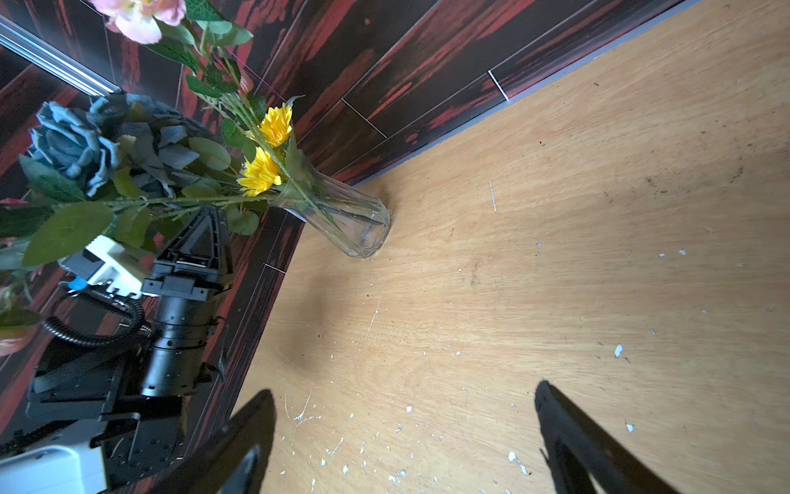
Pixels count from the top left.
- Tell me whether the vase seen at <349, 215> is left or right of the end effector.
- Left.
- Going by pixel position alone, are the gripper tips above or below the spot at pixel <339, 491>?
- The gripper tips appear above the spot at pixel <339, 491> in the camera image.
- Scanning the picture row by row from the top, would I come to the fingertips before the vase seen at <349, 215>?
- No.
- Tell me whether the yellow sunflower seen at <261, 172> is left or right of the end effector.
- Left.
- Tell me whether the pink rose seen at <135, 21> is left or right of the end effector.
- Left.
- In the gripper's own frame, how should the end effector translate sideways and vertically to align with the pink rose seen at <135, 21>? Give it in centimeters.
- The sideways and vertical offset from the gripper's axis to the pink rose seen at <135, 21> is 21.5 centimeters to the left and 13.8 centimeters up.
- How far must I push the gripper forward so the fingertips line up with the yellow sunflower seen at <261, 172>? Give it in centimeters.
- It's 31.2 centimeters.
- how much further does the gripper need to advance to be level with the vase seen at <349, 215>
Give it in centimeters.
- 35.4 centimeters from the fingertips.
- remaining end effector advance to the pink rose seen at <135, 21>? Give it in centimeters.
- The pink rose seen at <135, 21> is 20.9 centimeters ahead.
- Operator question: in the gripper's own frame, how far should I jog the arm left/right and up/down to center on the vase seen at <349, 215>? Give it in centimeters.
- The sideways and vertical offset from the gripper's axis to the vase seen at <349, 215> is 8.3 centimeters to the left and 7.1 centimeters down.
